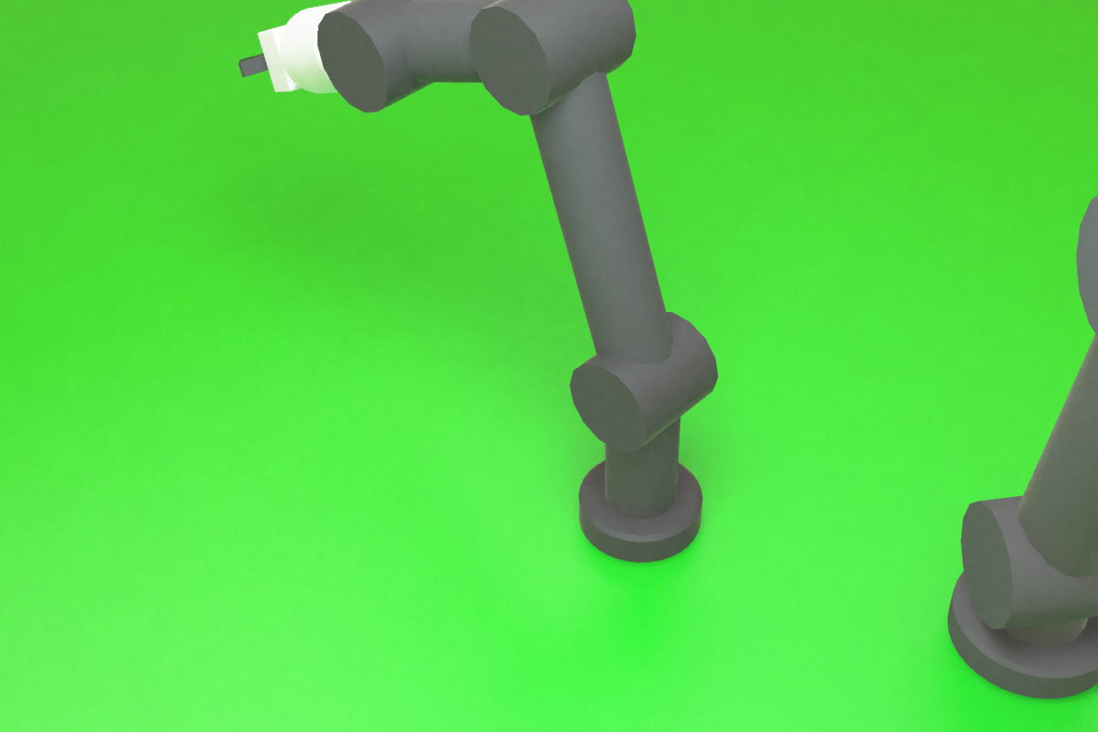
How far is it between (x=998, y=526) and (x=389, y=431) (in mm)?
592

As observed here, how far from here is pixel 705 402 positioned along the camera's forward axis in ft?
4.797

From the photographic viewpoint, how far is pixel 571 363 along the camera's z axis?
151.0 cm

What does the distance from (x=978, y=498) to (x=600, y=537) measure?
1.171 ft

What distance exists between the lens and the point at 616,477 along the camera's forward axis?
50.30 inches

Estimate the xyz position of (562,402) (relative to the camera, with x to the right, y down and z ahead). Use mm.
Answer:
(13, 36, 1466)

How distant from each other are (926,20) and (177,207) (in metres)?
1.053

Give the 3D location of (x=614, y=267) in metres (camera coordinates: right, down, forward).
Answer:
(0.051, -0.078, 1.149)

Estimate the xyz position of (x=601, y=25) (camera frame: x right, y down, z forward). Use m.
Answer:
(0.039, -0.249, 1.072)

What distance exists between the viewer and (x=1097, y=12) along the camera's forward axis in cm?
204.7

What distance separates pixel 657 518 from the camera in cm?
129.9

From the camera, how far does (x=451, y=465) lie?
1403 millimetres

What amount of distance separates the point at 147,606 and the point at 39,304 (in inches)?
18.59

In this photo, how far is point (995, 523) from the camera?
1137 mm

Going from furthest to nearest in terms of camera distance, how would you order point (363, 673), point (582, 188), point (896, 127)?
point (896, 127) > point (363, 673) > point (582, 188)

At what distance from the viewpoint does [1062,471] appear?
105.0 cm

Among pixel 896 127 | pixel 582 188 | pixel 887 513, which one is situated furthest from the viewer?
pixel 896 127

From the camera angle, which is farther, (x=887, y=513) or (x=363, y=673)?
(x=887, y=513)

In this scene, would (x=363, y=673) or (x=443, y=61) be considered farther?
(x=363, y=673)

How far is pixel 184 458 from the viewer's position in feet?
4.651

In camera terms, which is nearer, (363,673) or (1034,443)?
(363,673)

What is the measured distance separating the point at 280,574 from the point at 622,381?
368 mm

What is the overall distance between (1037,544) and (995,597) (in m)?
0.064
